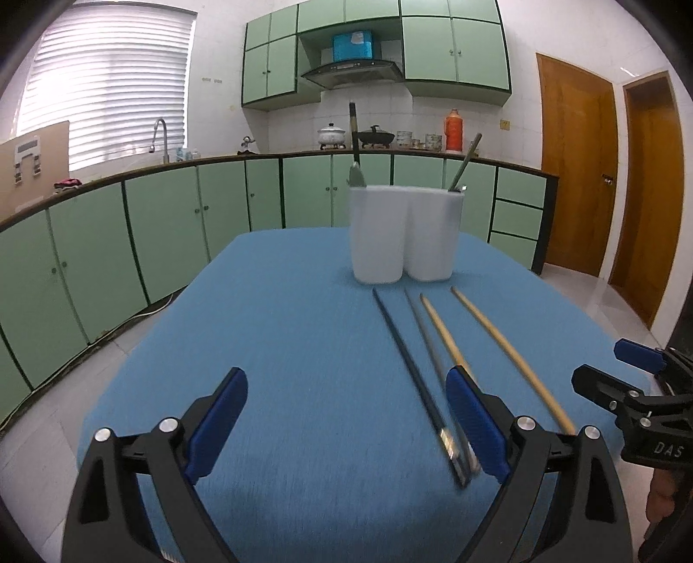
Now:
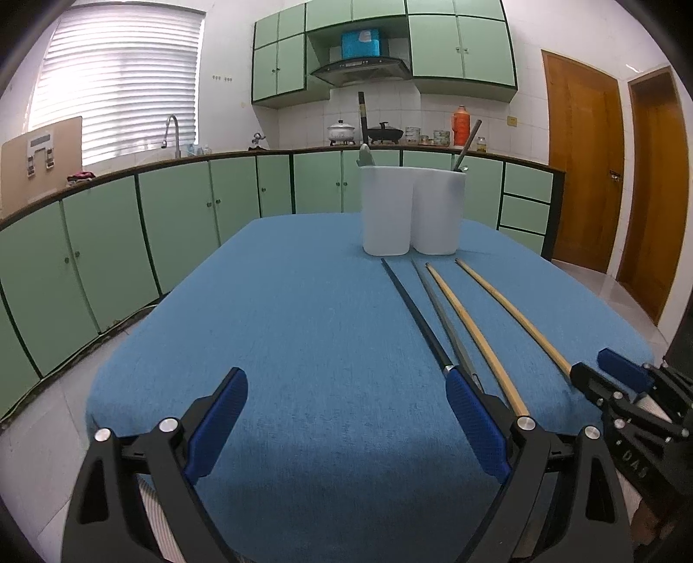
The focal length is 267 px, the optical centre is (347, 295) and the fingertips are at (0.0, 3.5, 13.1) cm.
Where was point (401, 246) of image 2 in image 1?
[394, 273]
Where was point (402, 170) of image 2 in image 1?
[394, 191]
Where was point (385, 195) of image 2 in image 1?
[376, 218]
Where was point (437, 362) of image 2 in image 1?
[426, 412]
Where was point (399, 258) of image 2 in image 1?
[391, 287]
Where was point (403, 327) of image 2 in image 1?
[393, 369]
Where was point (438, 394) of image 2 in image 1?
[426, 439]
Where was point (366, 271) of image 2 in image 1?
[356, 301]
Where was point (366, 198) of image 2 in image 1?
[357, 220]
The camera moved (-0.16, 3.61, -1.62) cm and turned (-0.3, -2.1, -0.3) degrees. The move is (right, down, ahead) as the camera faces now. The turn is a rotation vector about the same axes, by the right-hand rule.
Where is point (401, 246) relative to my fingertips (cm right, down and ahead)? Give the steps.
In image 1: (394, 273)
Lens distortion: small
Without the rotation = (394, 273) rotated by (0.3, 2.1, 0.3) degrees = (404, 272)
Disparity in y = 272 − 246 = 26 px
Pixels from centre = 272 − 295 = -23 px
Depth = (focal length × move down − pixels from centre × move ahead) / disparity = (267 × 3.61 − (-23) × (-1.62)) / 26 = (963.87 − 37.26) / 26 = 926.61 / 26 = 35.6 cm
Right of the camera ≈ 7.5 cm
Down from the camera ≈ -6.7 cm
From the fingertips = (right, down, depth) − fingertips = (7.5, -6.7, 35.6) − (0.0, 3.5, 13.1) = (7.5, -10.2, 22.5) cm
Between the fingers? no
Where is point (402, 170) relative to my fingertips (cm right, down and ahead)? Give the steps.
In image 1: (394, 191)
Lens distortion: too large to triangulate
Depth ≈ 30.5 cm
Right of the camera ≈ 7.0 cm
Down from the camera ≈ -15.7 cm
From the fingertips = (right, down, depth) − fingertips = (7.0, -15.7, 30.5) − (0.0, 3.5, 13.1) = (7.0, -19.2, 17.4) cm
Between the fingers? no
